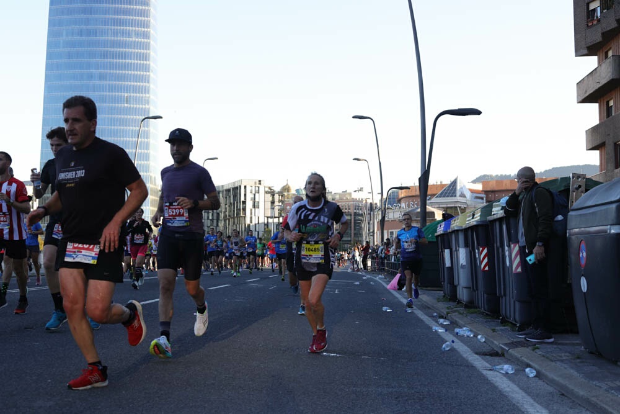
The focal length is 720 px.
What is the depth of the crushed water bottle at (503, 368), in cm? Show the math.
Edges: (492, 367), (514, 369)
Actual span ≈ 19.1 cm
Span in pixels = √((514 - 492)² + (369 - 367)²) = 22 px
Distance = focal length · actual span / span in pixels = 720 · 19.1 / 22 = 625.1 cm
